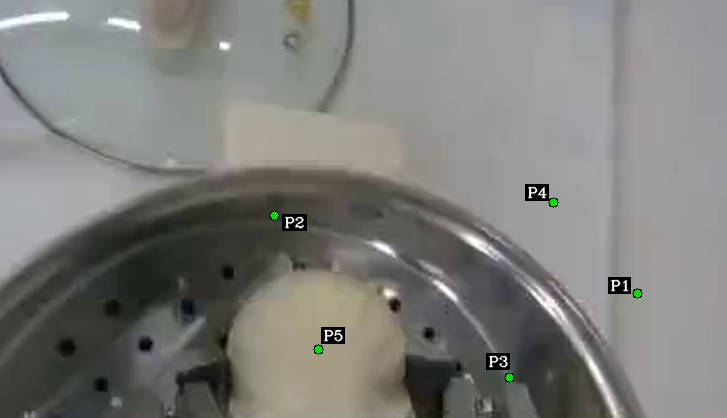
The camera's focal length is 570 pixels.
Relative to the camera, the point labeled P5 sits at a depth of 7.5 inches.
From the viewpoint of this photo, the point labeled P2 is 9.6 inches away.
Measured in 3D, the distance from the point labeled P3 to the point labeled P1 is 11.1 inches.
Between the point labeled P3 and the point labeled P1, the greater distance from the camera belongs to the point labeled P1.
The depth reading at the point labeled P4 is 20.0 inches.
